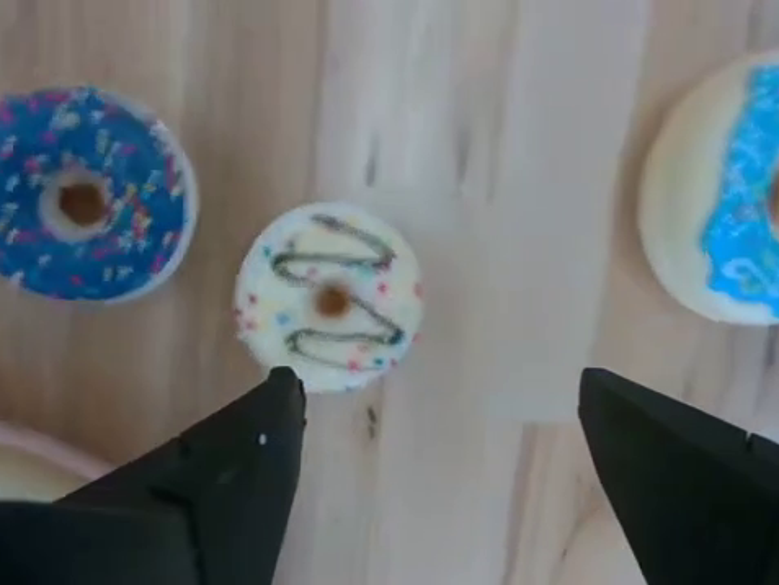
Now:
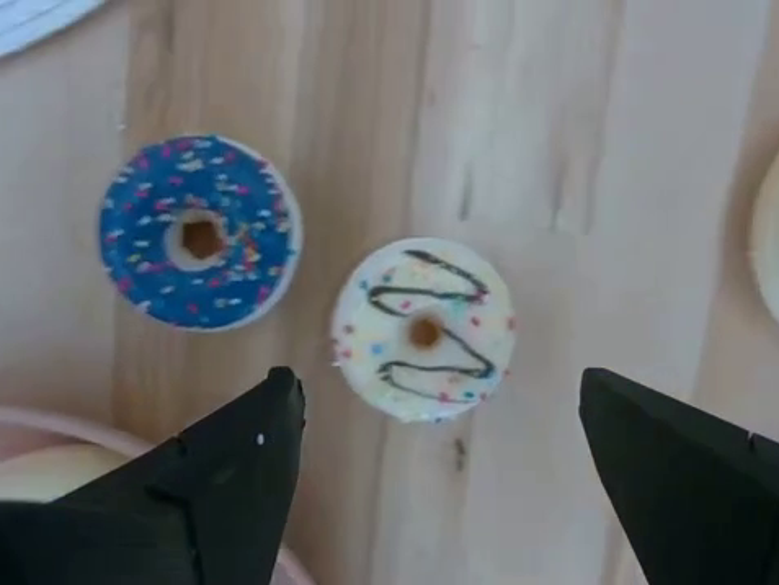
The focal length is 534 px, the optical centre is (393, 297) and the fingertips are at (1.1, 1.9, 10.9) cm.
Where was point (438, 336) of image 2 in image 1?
[345, 304]
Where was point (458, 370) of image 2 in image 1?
[367, 337]
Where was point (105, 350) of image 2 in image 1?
out of view
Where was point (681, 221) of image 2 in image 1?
[577, 189]
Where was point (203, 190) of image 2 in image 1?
[82, 149]
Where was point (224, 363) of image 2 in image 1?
[117, 339]
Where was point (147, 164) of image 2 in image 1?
[12, 117]
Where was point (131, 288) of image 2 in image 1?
out of view
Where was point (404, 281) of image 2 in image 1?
[309, 248]
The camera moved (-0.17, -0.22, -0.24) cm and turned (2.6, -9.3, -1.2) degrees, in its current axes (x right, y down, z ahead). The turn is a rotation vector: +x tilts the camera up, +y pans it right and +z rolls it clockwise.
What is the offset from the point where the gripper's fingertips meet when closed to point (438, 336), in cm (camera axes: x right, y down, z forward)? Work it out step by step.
In image 1: (345, 304)
Lens distortion: small
With the camera's turn undone = (345, 304) rotated by (-2.6, 9.3, 1.2) degrees = (431, 328)
Parallax in y = 328 - 336 = -8 px, too small to triangulate
Depth ≈ 13.8 cm
Right of the camera = (x - centre x) × depth / focal length = (438 - 393) × 13.8 / 534 = 1.2 cm
Down from the camera = (y - centre y) × depth / focal length = (336 - 297) × 13.8 / 534 = 1.0 cm
From the fingertips = (right, down, depth) - fingertips = (1.2, 1.0, 13.8) - (1.1, 1.9, 10.9) = (0.1, -0.9, 2.9) cm
If I closed now, would that point be between the fingertips? no
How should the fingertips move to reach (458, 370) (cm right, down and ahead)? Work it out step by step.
In image 1: (367, 337)
Lens distortion: small
With the camera's turn undone = (367, 337) rotated by (-2.6, 9.3, 1.2) degrees = (453, 362)
Parallax in y = 362 - 370 = -8 px, too small to triangulate
Depth ≈ 13.9 cm
Right of the camera = (x - centre x) × depth / focal length = (458 - 393) × 13.9 / 534 = 1.7 cm
Down from the camera = (y - centre y) × depth / focal length = (370 - 297) × 13.9 / 534 = 1.9 cm
From the fingertips = (right, down, depth) - fingertips = (1.7, 1.9, 13.9) - (1.1, 1.9, 10.9) = (0.6, 0.0, 3.0) cm
If I closed now, would that point be between the fingertips? no
